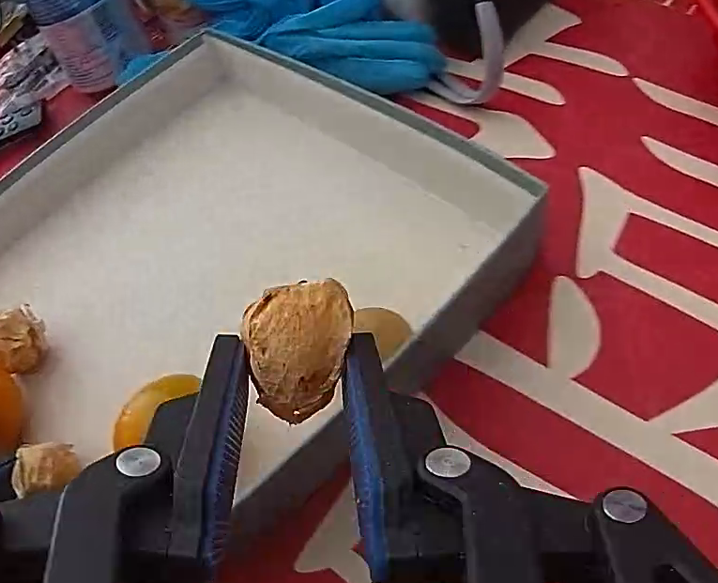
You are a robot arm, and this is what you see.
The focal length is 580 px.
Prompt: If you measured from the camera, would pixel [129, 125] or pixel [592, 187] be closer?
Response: pixel [592, 187]

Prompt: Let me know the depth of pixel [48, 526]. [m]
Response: 0.068 m

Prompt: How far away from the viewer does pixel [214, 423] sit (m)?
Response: 0.089 m

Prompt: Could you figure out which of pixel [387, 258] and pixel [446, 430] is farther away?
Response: pixel [387, 258]

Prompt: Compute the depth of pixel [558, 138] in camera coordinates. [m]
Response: 0.229 m

